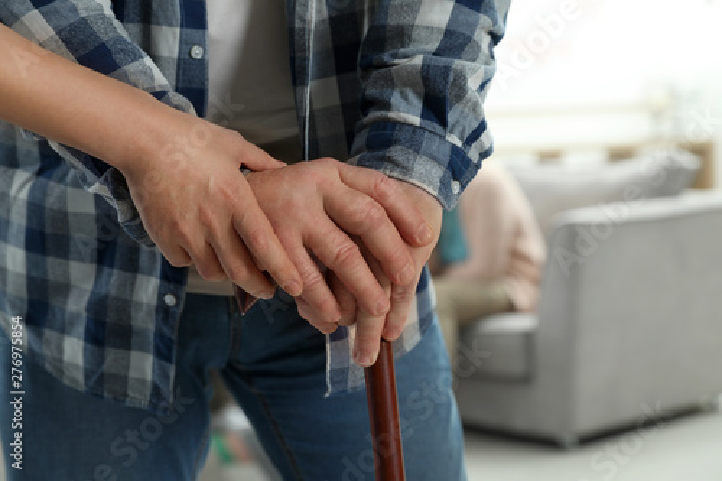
Depth to the sofa cushion at (604, 182), please.
A. 730 centimeters
B. 227 centimeters
C. 407 centimeters
=> C.
distance from camera to the walking cane at (376, 406)?
A. 65 centimeters
B. 122 centimeters
=> B.
What depth would a depth sensor at the camera report for the person in background at (487, 254)?
A. 391 centimeters
B. 720 centimeters
C. 212 centimeters
D. 115 centimeters
=> A.
how far apart pixel (690, 376) and pixel (334, 97)
A. 270 centimeters
B. 127 centimeters
=> A.
What's the range from the camera to pixel (690, 376)?
A. 383 centimeters
B. 746 centimeters
C. 1455 centimeters
D. 196 centimeters
=> A.
